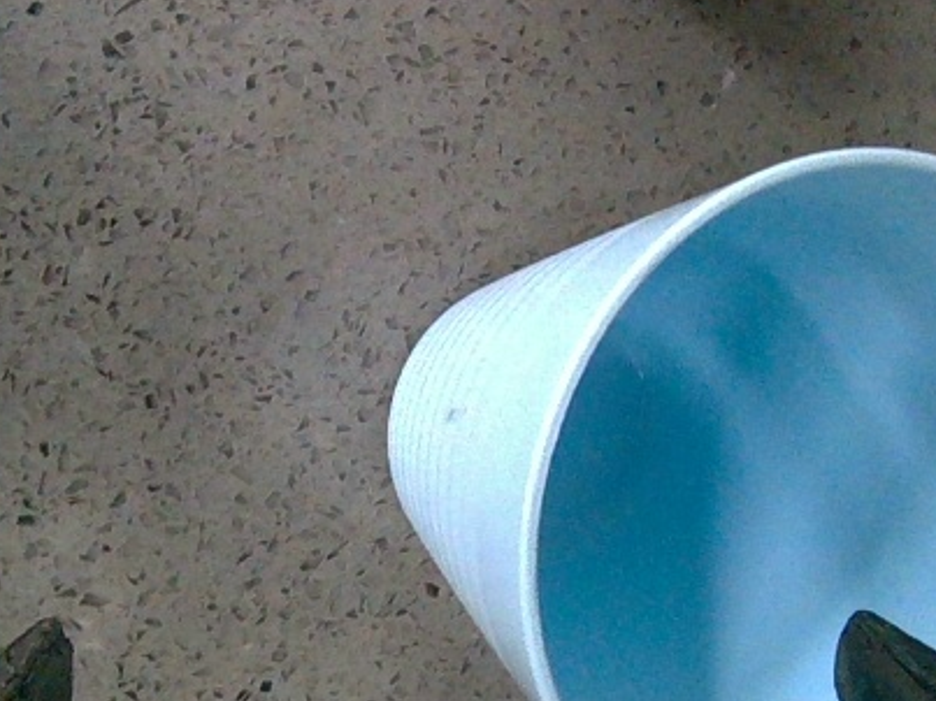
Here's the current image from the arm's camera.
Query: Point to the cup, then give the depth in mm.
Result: (744, 493), 153 millimetres
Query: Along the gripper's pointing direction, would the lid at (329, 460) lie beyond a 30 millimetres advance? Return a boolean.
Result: not in this picture
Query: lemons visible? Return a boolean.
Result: false
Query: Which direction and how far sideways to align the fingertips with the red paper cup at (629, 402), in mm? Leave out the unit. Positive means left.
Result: not in view
